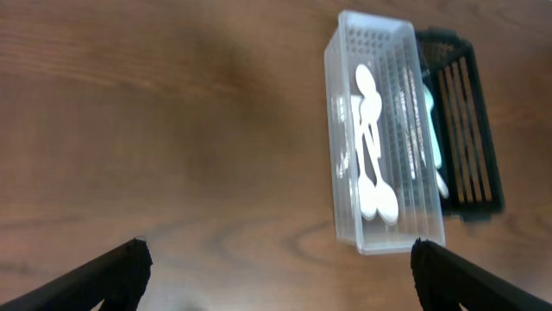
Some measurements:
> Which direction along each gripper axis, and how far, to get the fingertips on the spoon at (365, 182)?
13.9 cm right; 16.3 cm down; 31.3 cm forward
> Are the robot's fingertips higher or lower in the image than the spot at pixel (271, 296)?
higher
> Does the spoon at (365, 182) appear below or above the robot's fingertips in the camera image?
above
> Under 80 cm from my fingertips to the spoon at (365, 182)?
yes
